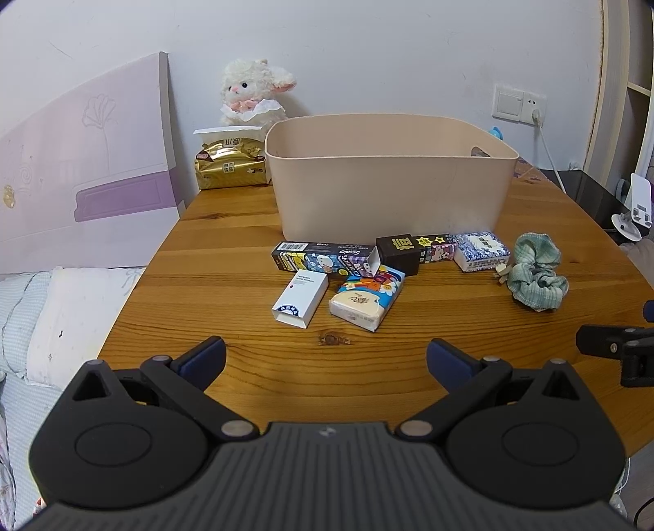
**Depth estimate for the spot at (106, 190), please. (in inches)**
Somewhere near 24.8 inches.

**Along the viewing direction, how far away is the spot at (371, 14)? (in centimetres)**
The camera is 48.9 centimetres from the spot at (371, 14).

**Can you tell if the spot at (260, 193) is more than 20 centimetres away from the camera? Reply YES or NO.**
YES

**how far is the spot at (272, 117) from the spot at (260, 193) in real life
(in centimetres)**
About 17.7 centimetres apart.

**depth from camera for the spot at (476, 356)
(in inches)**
Its depth is about 9.2 inches.

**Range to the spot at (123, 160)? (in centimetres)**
I'd estimate 59.5 centimetres.

